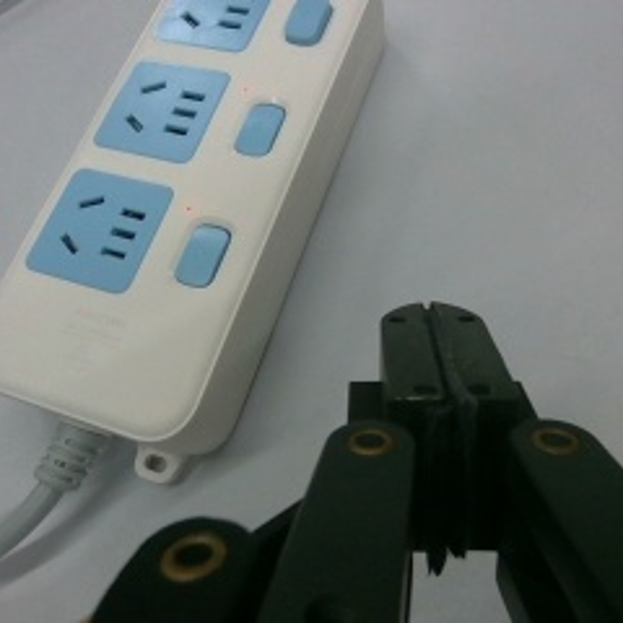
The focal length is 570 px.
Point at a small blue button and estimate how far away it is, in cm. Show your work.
Position in the image: (208, 245)
Opposite edges: (191, 283), (215, 226)
Apparent size = √((215 - 191)² + (283 - 226)²) = 62 px
Actual size ≈ 1.7 cm
Distance = focal length × actual size / apparent size = 570 × 1.7 / 62 = 15.6 cm
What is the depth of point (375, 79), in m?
0.204
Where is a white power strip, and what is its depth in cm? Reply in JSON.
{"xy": [120, 338], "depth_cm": 14.6}
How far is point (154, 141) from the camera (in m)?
0.167
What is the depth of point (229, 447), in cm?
16.2
